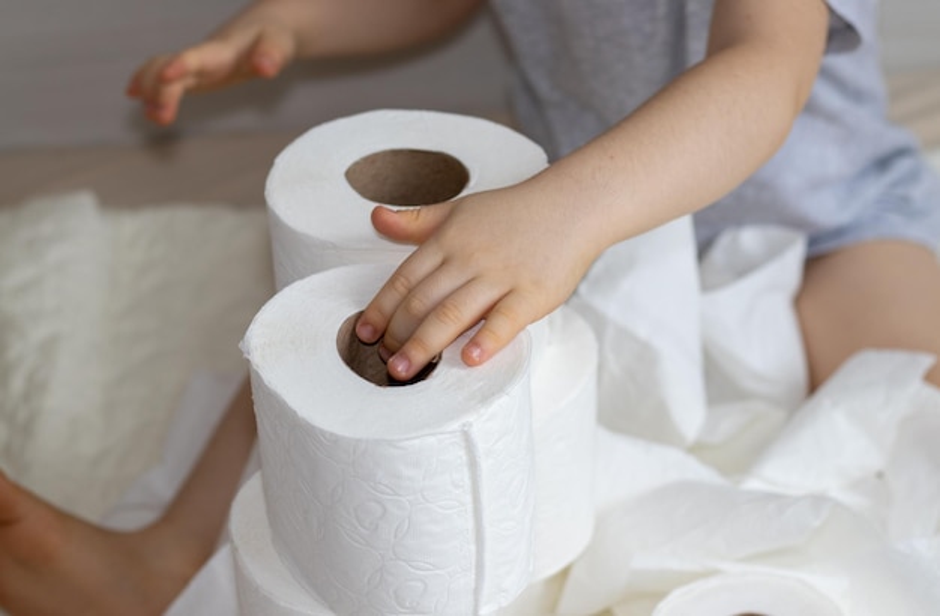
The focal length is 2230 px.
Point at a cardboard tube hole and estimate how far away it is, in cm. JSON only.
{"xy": [407, 178], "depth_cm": 86.3}
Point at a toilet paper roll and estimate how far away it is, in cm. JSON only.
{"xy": [379, 173], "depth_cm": 85.8}
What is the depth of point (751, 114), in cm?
86.7
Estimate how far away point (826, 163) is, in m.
1.103
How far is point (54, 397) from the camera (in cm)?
110.8
